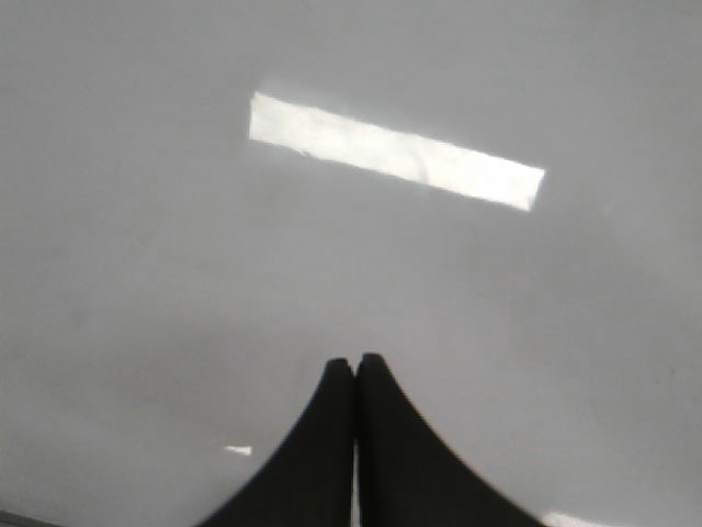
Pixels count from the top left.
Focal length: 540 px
The spot at pixel (x=35, y=58) is less than 20 inches from camera, true?
Answer:
Yes
What's the distance from my viewpoint to the spot at pixel (x=58, y=113)? No need to be exact.
Answer:
8 inches
How far from the camera would you say the spot at pixel (x=541, y=399) is? No need to be exact.
Answer:
8 inches
What is the depth value of the spot at pixel (x=56, y=234)? No need to be exact.
Answer:
8 inches
how about the spot at pixel (x=167, y=339), is it farther than 4 inches from the camera
Answer:
Yes
